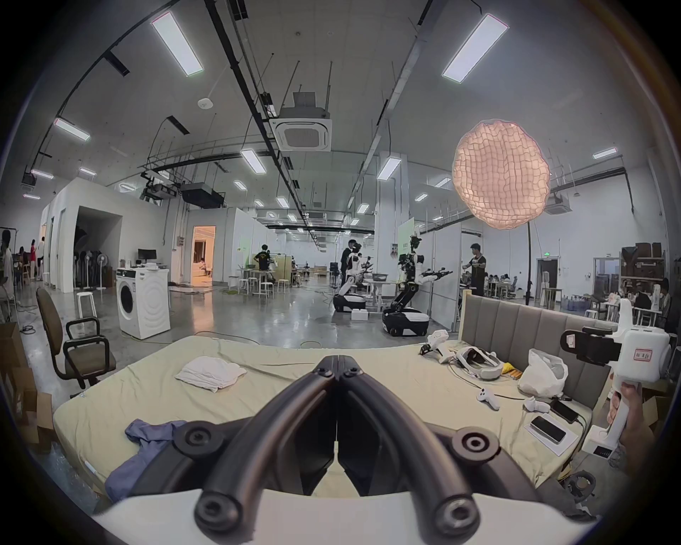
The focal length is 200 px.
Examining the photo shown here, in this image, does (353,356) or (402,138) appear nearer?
(353,356)

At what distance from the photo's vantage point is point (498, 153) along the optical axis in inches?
38.01

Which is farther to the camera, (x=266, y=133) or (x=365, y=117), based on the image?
(x=365, y=117)

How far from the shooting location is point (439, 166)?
636.7 cm

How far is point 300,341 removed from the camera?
2498 millimetres

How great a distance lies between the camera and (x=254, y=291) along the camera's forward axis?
19.454ft

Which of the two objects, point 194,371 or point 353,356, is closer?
point 194,371

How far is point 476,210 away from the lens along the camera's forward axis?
1380 millimetres

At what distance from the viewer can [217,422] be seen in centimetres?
44.1

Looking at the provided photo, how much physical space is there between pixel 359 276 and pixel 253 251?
15.504ft

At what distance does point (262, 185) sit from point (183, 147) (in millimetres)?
3688

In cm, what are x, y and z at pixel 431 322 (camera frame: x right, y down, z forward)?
(174.0, 95.2, 355.9)

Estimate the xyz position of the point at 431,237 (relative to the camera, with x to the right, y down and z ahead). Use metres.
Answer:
(1.859, -0.733, 3.807)

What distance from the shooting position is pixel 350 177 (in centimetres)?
792.8

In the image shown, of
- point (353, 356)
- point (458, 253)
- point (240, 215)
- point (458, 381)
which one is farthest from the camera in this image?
point (240, 215)

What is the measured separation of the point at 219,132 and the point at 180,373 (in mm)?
7139

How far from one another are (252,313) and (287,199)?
5.71 metres

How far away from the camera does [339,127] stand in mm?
5048

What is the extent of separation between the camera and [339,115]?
452.9 cm

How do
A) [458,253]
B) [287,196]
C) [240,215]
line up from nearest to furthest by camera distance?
[458,253] < [240,215] < [287,196]

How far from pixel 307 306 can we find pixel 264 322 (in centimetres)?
166.3

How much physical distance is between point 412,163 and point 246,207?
6733mm

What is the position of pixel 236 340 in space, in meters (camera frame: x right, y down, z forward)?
(-1.339, 0.859, 2.277)
